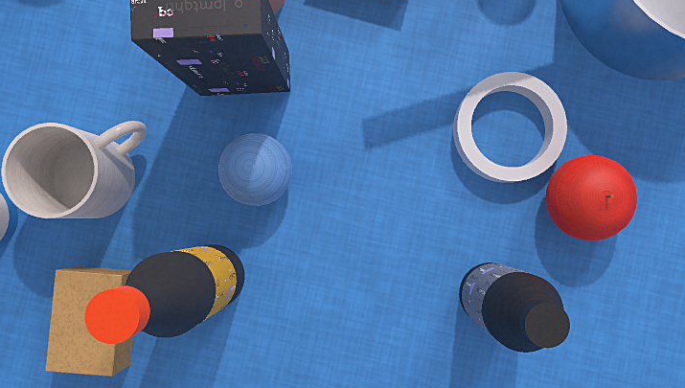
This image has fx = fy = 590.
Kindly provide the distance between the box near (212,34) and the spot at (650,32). approx 34.1 cm
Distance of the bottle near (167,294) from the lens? Looks like 38.0 cm.
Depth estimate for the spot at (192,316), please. Maybe 41.1 cm.
